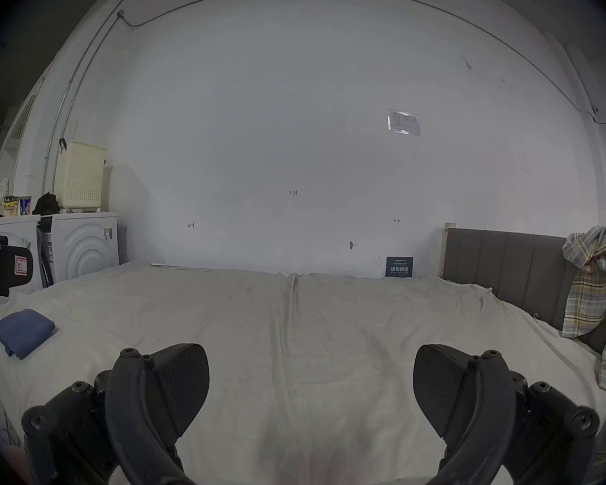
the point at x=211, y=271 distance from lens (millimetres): 1056
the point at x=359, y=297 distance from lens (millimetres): 785
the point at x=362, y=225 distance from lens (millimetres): 1177
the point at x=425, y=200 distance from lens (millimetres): 1141
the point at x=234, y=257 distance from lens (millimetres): 1220
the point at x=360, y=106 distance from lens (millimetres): 1109
